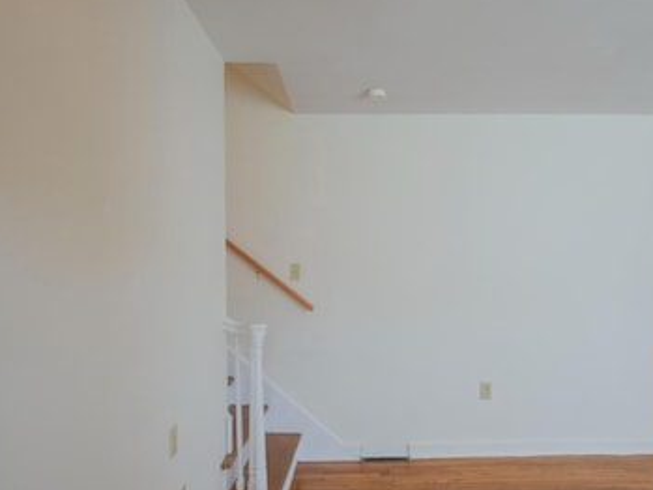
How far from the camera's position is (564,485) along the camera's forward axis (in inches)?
106

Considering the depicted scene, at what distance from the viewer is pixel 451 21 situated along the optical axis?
2.01 metres

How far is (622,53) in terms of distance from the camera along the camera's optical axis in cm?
225

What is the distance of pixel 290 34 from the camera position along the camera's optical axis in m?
2.20

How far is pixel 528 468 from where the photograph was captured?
9.65 ft

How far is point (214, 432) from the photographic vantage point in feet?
7.26

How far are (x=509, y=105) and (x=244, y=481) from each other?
2.70 meters

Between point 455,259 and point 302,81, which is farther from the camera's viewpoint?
point 455,259

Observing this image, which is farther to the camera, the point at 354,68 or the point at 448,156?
the point at 448,156

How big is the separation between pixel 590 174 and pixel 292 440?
2655 mm

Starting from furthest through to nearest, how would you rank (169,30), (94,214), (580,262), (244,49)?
(580,262) → (244,49) → (169,30) → (94,214)

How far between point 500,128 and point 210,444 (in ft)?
8.63

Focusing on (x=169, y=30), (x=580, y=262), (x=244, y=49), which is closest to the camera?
(x=169, y=30)

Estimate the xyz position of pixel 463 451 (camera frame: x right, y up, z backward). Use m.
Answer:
(0.96, -1.44, -3.16)

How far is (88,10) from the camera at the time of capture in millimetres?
1296

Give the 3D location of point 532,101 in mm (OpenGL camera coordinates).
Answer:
(1283, 864, -2990)

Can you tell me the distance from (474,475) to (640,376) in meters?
1.40

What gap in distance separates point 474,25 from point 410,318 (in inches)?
73.3

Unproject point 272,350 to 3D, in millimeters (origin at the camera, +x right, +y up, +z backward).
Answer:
(-347, -732, -3296)

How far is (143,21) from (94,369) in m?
1.04

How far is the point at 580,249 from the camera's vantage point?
3210 millimetres

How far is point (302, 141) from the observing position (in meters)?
3.34
